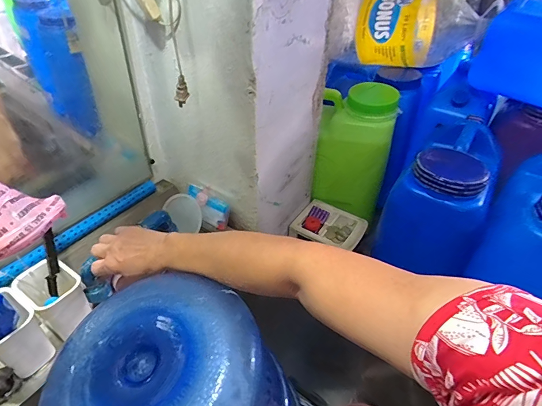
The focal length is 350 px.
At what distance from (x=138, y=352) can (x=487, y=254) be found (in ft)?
1.918

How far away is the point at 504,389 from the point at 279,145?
543mm

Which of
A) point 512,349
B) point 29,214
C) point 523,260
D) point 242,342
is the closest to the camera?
point 512,349

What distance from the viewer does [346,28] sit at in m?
1.117

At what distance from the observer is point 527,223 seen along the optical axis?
0.568 m

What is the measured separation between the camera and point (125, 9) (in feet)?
1.959

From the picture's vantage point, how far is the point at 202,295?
1.399 feet

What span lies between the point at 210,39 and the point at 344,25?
0.749 metres

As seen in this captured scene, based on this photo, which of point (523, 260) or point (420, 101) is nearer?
point (523, 260)

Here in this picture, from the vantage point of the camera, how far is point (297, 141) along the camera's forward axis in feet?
2.454

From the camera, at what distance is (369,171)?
35.30 inches

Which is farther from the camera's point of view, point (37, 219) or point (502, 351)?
point (37, 219)

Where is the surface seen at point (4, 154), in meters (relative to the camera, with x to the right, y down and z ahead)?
(-0.506, -0.091, 0.670)

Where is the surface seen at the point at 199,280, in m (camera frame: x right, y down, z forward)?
(-0.091, 0.099, 0.448)

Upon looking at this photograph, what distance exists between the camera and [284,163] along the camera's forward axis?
73.7cm

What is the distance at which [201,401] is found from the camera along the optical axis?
344mm

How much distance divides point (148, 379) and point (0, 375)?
28.7 centimetres

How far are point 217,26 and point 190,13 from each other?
0.182ft

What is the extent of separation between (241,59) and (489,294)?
44.1 cm

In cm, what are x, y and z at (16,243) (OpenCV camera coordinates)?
(-16.8, 2.7, 23.2)

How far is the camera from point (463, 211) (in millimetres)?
602

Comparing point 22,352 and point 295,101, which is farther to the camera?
point 295,101

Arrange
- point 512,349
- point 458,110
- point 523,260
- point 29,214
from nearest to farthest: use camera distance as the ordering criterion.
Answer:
point 512,349 < point 29,214 < point 523,260 < point 458,110
